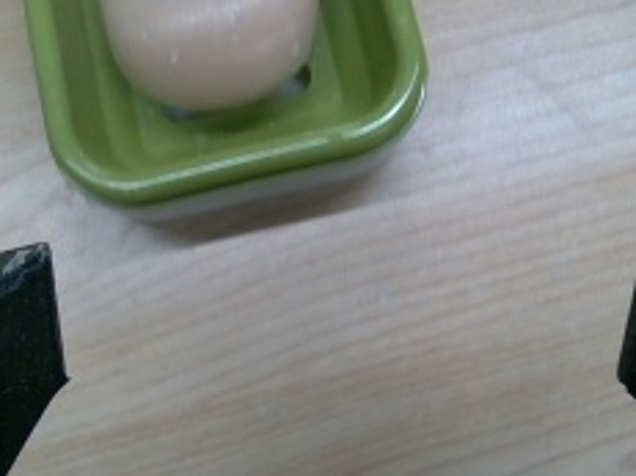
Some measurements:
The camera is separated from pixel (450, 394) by 16.8 cm.
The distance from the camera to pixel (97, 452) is 16.4 cm.
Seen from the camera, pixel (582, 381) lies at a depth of 17.0 cm.
